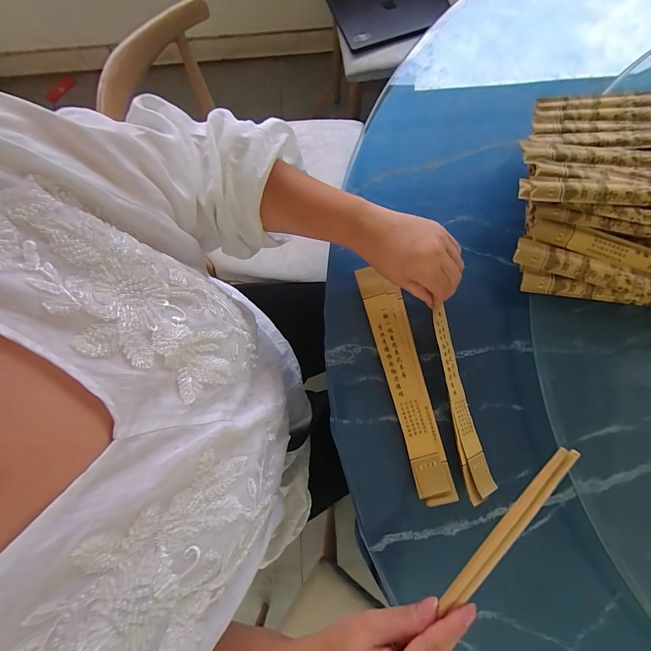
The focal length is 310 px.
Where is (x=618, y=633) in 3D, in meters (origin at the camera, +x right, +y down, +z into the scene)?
(0.299, 0.314, 0.315)

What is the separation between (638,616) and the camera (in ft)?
1.04

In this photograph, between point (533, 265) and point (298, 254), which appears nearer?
point (533, 265)

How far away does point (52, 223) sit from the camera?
18.9 cm

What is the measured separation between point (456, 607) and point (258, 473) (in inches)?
7.22

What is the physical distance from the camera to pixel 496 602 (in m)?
0.32

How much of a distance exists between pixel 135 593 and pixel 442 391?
0.32 m

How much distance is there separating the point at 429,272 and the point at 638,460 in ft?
1.06

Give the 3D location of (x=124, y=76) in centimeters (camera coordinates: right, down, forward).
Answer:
(-41.9, -52.0, 64.3)

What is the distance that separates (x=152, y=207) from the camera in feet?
0.84

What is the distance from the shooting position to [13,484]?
0.475 feet

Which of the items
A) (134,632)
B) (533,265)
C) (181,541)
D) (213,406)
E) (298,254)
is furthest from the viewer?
(298,254)

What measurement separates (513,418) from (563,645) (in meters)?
0.22

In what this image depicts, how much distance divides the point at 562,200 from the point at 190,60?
0.75 metres

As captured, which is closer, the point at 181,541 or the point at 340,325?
the point at 181,541

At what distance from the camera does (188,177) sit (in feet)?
0.95

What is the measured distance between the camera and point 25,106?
0.20 m

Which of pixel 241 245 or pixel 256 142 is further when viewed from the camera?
pixel 241 245

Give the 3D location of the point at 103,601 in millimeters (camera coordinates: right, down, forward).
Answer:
(-120, 150, 167)

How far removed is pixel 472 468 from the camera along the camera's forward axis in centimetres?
33.1

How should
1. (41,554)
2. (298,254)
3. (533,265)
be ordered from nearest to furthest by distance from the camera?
(41,554) → (533,265) → (298,254)

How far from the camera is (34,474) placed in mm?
152

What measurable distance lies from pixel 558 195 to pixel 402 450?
12.72 inches
